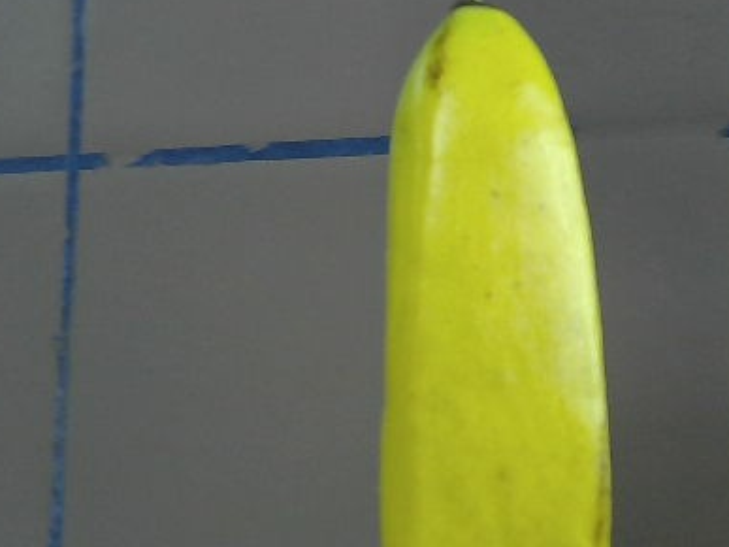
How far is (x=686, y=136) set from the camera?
1.312 feet

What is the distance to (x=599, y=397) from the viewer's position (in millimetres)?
122

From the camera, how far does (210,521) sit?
0.49m

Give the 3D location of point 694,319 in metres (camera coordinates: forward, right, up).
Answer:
(0.391, 0.150, -0.021)

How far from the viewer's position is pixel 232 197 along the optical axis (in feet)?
1.64

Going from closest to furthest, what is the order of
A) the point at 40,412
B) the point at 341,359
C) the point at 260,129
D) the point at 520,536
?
the point at 520,536 → the point at 341,359 → the point at 260,129 → the point at 40,412

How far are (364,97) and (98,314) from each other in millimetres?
210

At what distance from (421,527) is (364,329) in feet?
1.12

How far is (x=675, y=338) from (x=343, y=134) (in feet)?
0.67

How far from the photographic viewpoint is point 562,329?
0.395ft

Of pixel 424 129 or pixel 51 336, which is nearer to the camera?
pixel 424 129

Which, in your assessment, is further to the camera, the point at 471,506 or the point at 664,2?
the point at 664,2

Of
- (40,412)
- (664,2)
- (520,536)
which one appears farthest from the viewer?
(40,412)

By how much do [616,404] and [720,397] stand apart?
46 millimetres

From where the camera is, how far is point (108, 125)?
54.3 centimetres

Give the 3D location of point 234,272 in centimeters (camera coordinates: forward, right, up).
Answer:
(49.6, -7.3, 0.0)

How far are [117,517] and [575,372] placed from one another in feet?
1.48

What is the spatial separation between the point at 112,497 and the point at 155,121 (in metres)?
0.22

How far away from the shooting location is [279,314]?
0.48m

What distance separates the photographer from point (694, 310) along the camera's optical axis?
392 millimetres

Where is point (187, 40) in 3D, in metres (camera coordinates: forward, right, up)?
(0.524, -0.104, 0.137)

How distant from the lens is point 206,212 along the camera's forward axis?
508 mm

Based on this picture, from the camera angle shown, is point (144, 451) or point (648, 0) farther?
point (144, 451)
